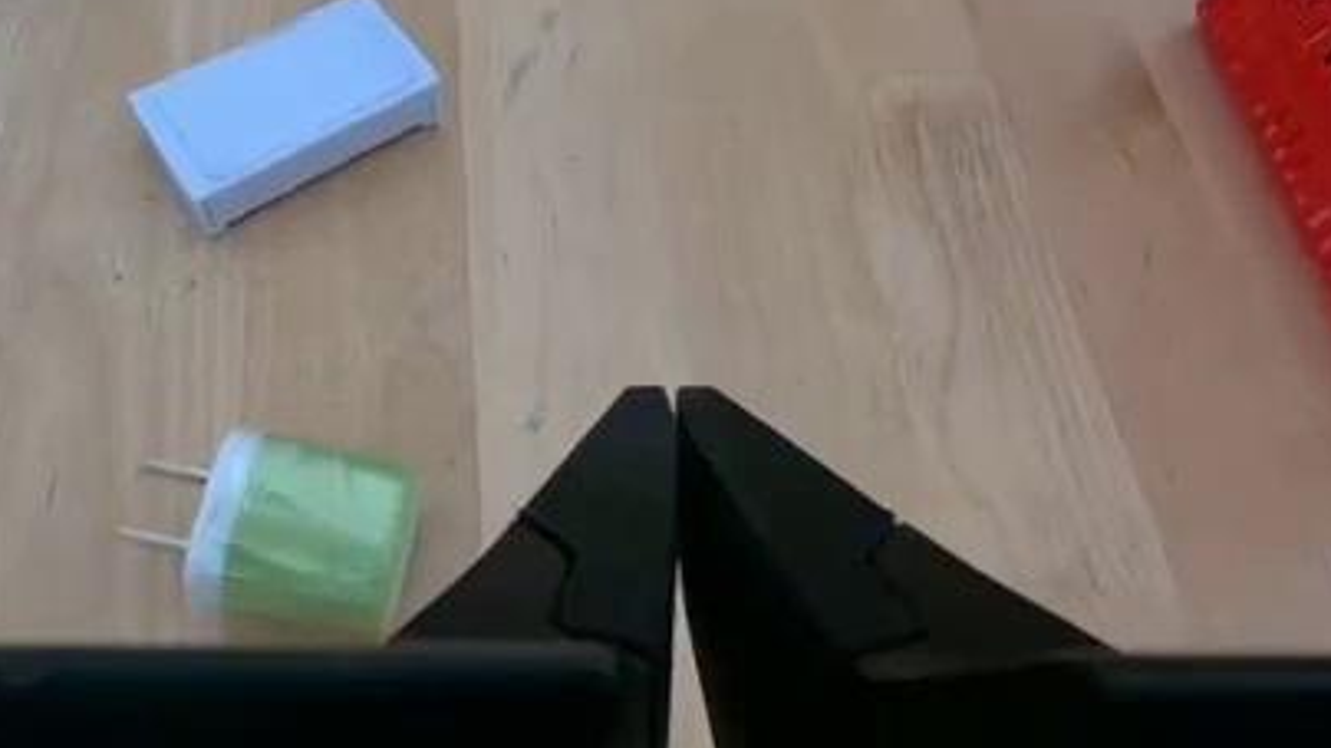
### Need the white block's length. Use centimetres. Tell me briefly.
Maybe 6.2 cm.

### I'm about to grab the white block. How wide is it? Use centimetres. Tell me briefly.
Just about 3.6 cm.

